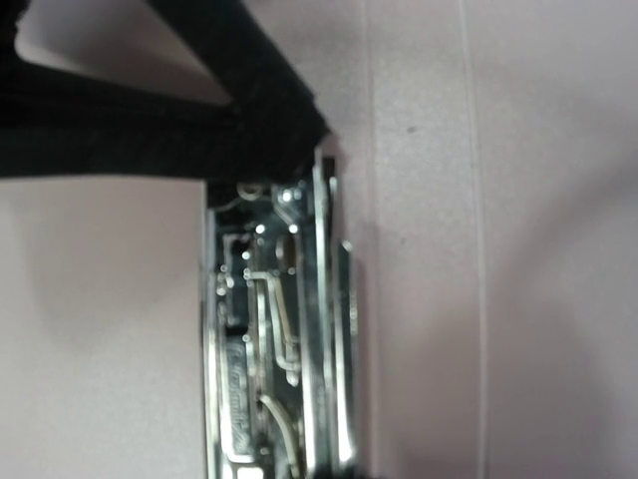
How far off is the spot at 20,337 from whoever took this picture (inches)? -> Roughly 4.5 inches.
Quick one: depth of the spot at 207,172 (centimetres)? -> That's 8.4 centimetres.
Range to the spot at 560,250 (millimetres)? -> I'd estimate 87 millimetres.
